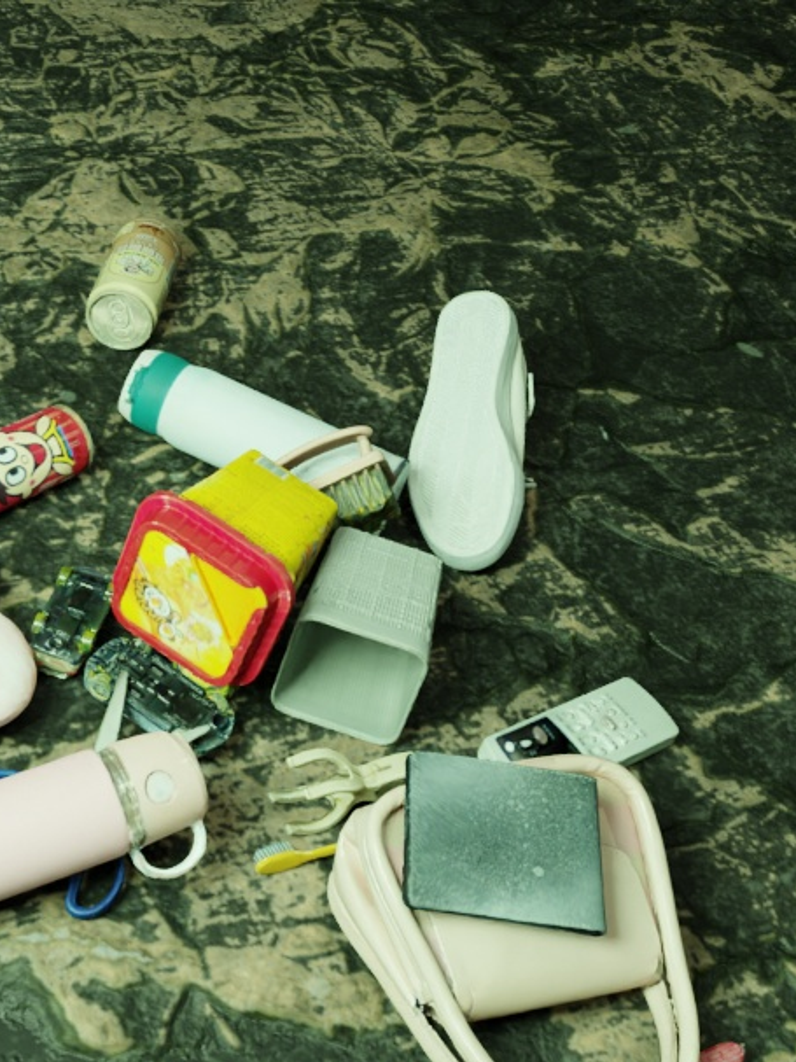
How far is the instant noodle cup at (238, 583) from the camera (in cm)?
104.4
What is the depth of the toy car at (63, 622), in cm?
106.9
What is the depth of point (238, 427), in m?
1.177
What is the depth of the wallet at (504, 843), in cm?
92.2
